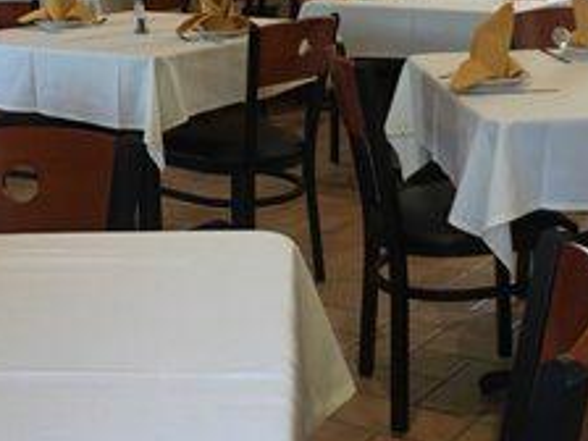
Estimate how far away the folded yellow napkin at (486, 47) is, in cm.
275.8
